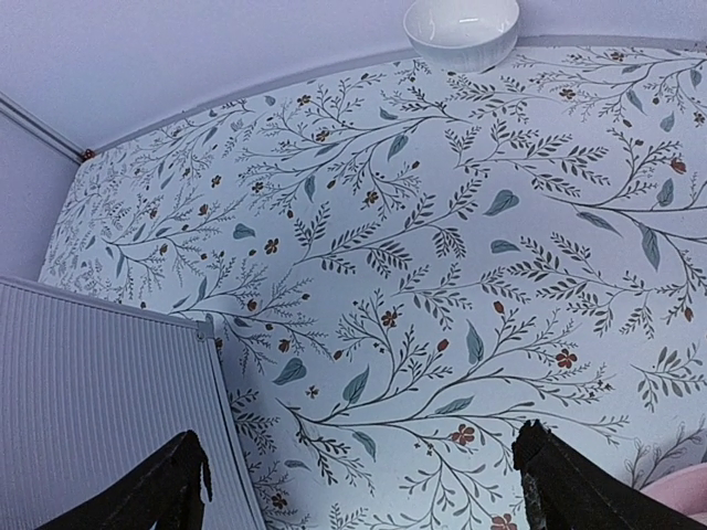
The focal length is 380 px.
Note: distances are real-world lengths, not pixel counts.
### Between pixel column 208, row 203 and pixel column 384, row 372, how far is it? Reply in plain English.
The vector from pixel column 384, row 372 to pixel column 208, row 203 has a length of 11.5 in.

### Estimate depth: pixel column 333, row 506. Reply in plain English.
Pixel column 333, row 506 is at a depth of 10.0 in.

### What is the true 3D distance from pixel column 597, row 23 to pixel column 534, row 369? Reply in plain English.
From pixel column 597, row 23 to pixel column 534, row 369 it is 15.1 in.

